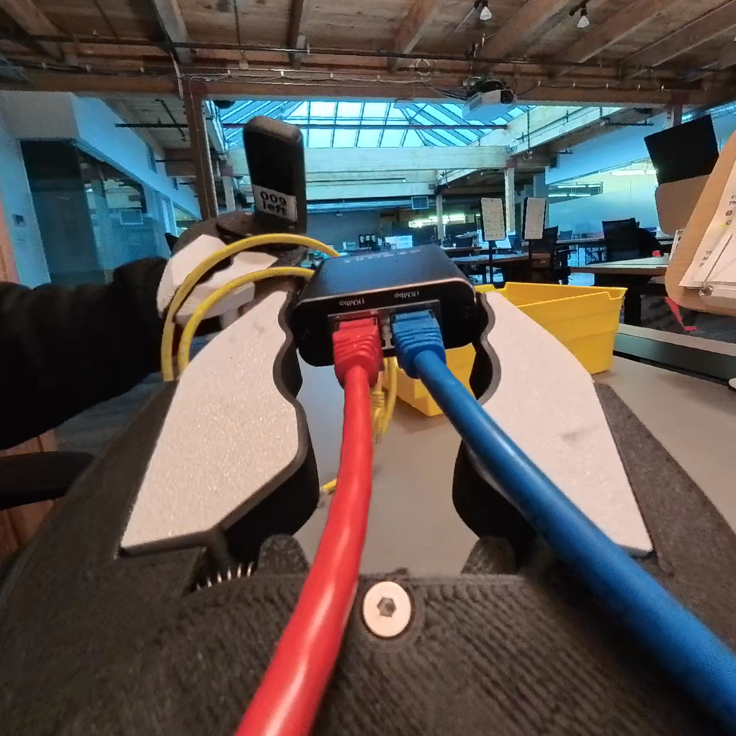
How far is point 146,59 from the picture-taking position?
4.220m

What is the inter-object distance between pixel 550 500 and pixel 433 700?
0.028 metres

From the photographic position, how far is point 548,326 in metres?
0.440

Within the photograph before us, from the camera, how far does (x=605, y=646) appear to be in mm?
50

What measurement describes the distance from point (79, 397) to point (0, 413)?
0.056m

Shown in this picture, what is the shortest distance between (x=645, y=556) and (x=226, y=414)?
0.075 m

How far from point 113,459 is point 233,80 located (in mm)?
5811

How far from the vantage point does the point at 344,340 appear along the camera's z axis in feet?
0.353

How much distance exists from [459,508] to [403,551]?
0.592 feet

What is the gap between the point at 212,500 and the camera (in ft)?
0.231

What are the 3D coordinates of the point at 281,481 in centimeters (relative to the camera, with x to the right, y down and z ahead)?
(-1.4, 1.8, 7.3)

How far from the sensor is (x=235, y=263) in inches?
11.86

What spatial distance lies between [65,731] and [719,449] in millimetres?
398

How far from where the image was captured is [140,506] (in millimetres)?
70

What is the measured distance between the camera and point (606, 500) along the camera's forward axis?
6.8cm

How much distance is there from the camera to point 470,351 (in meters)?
0.411

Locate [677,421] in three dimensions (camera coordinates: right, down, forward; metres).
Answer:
(0.275, 0.044, 0.359)

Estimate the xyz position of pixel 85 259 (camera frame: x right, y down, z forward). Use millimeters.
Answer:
(-3342, -1329, 4922)
